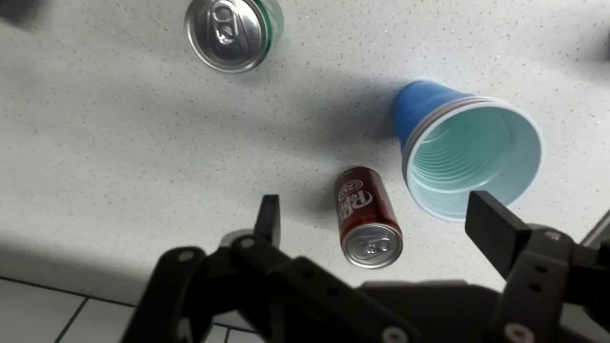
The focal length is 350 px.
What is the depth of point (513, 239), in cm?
12.5
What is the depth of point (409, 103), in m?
0.306
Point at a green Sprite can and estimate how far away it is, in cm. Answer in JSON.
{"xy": [231, 26], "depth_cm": 22.6}
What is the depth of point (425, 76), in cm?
34.6
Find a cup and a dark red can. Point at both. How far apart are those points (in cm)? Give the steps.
Cup: at (469, 137), depth ~ 30.8 cm
Dark red can: at (369, 229), depth ~ 30.8 cm
Difference across the image ~ 11.9 cm
Depth difference = 30.8 - 30.8 = 0.0 cm
Distance = sqrt(difference across the image**2 + depth difference**2) = sqrt(11.9**2 + 0.0**2) = 11.9 cm
